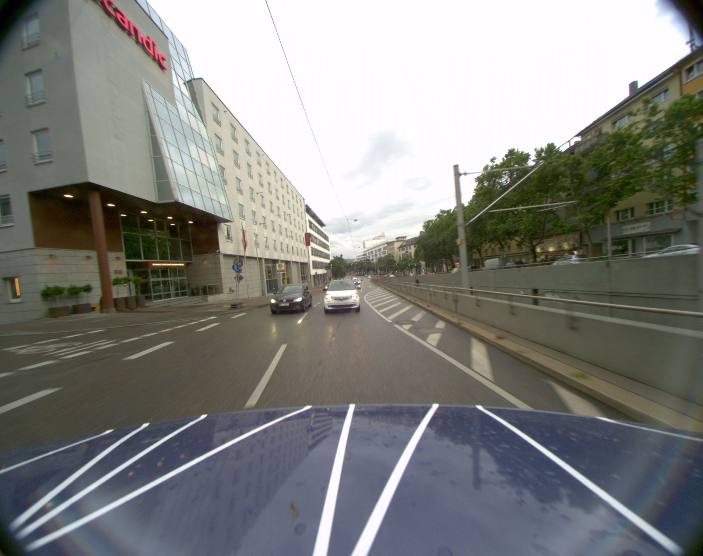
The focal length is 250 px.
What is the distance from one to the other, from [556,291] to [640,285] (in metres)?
4.55

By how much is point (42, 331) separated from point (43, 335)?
1.09m

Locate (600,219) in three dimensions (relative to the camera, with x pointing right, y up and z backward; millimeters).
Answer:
(28860, 7091, -28737)

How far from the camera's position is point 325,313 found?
11331 millimetres

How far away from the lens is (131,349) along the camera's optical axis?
6765 mm

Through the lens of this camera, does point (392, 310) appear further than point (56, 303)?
No

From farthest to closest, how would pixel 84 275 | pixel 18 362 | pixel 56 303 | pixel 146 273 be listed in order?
pixel 146 273
pixel 84 275
pixel 56 303
pixel 18 362

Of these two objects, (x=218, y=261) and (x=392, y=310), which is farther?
(x=218, y=261)

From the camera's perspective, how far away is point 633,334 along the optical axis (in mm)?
10532

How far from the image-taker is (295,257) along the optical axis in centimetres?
4669

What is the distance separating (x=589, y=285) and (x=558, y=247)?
117 ft

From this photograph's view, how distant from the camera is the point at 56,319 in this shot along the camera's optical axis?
1256 centimetres

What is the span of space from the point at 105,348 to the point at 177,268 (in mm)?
15459

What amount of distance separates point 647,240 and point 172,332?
43.6 meters

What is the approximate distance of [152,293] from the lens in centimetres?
2118

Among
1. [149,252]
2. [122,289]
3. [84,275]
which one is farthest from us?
[149,252]

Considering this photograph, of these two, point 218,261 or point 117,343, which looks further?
point 218,261

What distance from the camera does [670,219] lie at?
24028mm

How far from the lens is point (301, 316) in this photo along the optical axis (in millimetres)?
11517

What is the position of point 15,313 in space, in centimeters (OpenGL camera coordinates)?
(-1785, -172, -1305)

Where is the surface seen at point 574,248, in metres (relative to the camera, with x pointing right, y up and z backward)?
(33.41, 4.89, -37.18)

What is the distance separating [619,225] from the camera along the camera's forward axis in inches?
1189

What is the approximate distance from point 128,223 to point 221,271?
7.45 meters
